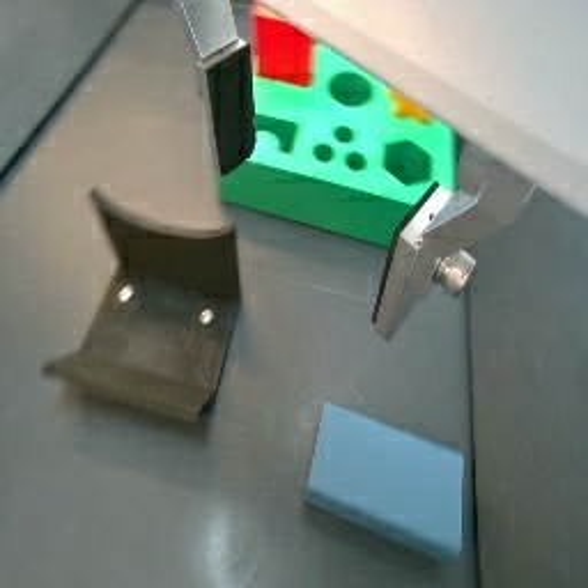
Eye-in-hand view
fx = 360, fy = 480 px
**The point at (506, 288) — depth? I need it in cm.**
roughly 31.1 centimeters

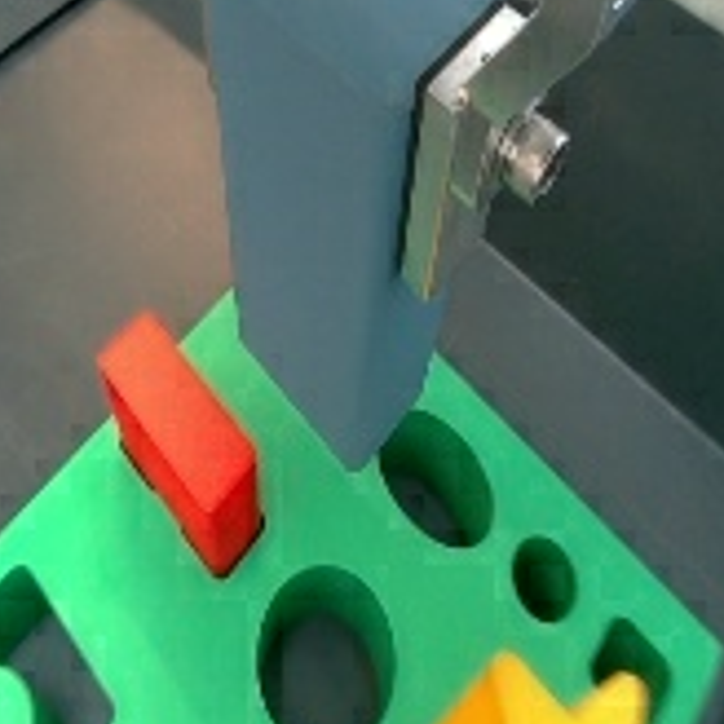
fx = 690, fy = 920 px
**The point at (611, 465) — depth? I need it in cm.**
roughly 36.9 centimeters

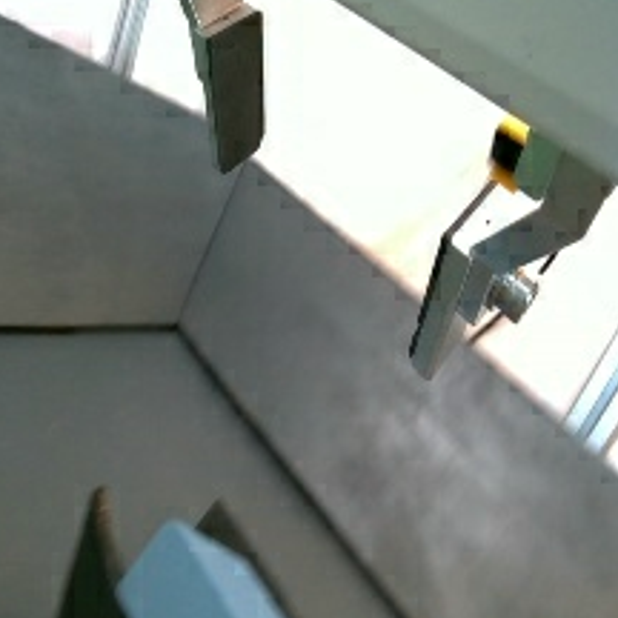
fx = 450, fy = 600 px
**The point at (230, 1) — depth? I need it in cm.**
roughly 13.3 centimeters

